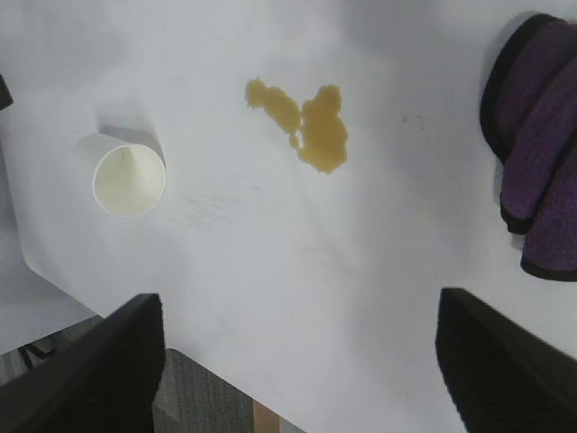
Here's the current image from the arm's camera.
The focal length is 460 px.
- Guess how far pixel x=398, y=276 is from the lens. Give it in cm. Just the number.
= 29.9
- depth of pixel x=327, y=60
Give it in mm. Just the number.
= 303
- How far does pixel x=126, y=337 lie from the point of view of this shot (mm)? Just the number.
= 97
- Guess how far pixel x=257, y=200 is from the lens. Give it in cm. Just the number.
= 36.6
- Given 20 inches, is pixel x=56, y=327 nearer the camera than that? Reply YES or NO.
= NO
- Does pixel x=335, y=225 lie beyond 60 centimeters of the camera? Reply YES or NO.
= NO
